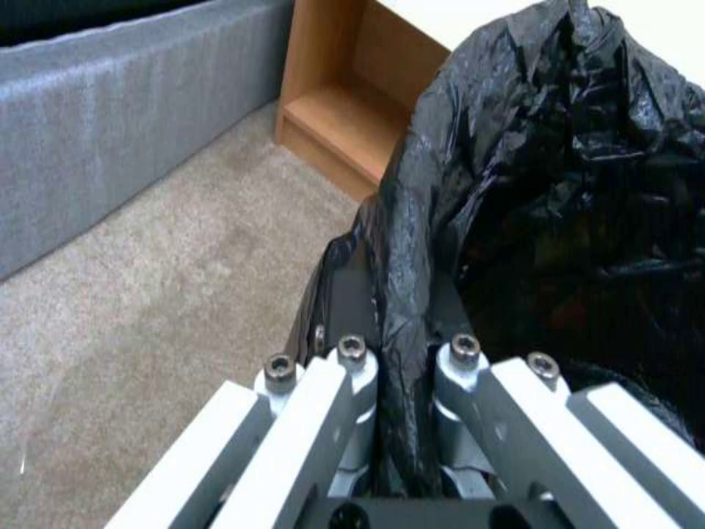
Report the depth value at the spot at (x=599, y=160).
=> 172 millimeters
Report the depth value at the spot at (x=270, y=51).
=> 712 millimeters
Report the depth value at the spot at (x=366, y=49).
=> 879 millimeters
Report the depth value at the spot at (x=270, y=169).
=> 690 millimeters
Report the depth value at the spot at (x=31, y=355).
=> 383 millimeters
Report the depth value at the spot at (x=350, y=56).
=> 875 millimeters
